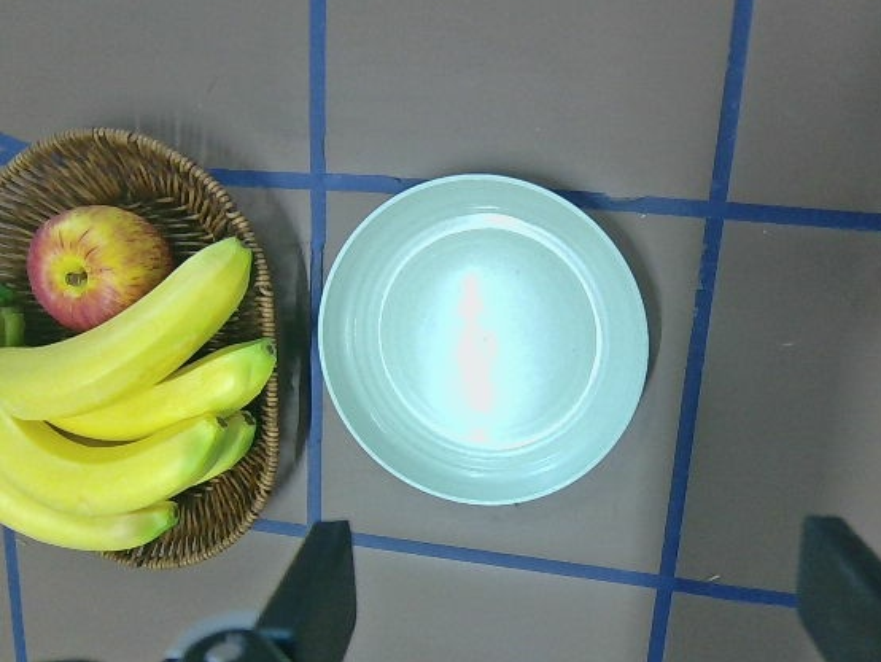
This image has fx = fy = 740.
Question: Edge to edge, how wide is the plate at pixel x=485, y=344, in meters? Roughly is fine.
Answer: approx. 0.19 meters

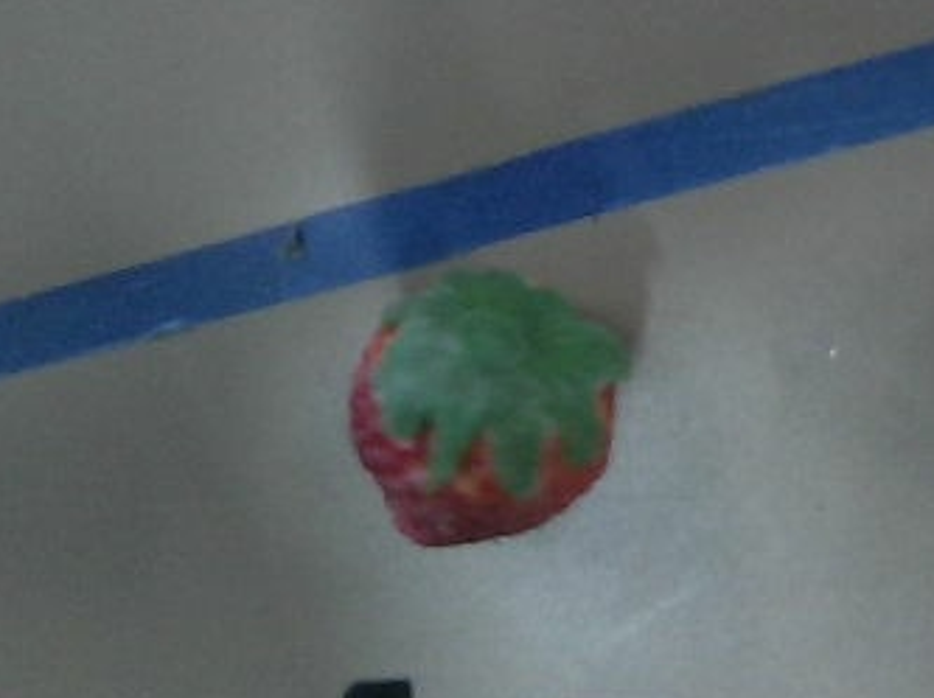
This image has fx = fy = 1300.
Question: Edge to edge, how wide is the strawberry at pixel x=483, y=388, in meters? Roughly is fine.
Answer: approx. 0.03 meters

